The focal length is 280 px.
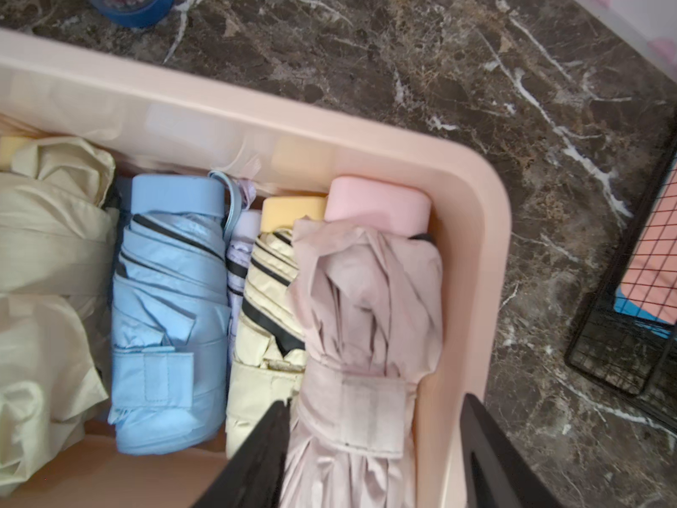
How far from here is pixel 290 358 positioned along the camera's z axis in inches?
6.64

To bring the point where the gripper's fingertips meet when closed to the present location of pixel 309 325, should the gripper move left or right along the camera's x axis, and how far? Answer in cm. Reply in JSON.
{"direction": "left", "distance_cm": 2.5}

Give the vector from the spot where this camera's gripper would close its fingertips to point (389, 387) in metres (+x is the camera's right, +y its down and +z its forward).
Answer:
(0.011, 0.004, 0.030)

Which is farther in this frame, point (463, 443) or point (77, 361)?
point (77, 361)

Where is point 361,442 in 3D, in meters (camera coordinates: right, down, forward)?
(0.010, 0.074, 0.119)

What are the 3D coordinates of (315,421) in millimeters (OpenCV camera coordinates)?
(-9, 67, 123)

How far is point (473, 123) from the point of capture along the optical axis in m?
0.262

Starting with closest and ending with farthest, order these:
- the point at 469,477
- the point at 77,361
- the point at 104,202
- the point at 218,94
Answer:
the point at 469,477 → the point at 218,94 → the point at 77,361 → the point at 104,202

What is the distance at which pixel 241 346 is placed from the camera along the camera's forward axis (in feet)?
0.570

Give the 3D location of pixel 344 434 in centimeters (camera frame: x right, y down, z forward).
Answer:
(0.3, 7.1, 12.0)

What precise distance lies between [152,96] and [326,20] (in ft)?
0.676

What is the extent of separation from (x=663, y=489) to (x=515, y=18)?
472 millimetres

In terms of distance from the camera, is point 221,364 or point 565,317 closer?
point 221,364

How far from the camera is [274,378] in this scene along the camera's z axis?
169 millimetres

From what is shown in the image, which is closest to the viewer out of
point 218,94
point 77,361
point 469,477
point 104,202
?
point 469,477

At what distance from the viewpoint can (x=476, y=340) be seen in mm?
114

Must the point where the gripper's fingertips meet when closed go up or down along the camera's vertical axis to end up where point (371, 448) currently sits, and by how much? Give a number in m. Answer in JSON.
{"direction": "down", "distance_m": 0.025}

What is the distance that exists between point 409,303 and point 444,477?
6.8 centimetres

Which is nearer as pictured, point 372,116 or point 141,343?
point 141,343

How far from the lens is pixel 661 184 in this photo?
0.833ft

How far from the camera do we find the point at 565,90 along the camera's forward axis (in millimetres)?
264

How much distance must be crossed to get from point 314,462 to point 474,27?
34.6 centimetres

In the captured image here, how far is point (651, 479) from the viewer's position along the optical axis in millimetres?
269

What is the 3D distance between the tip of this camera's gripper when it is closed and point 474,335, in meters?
0.053

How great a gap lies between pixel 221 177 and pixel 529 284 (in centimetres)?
28.2

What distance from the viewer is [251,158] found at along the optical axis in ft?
0.516

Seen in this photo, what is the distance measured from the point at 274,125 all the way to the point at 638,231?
345 mm
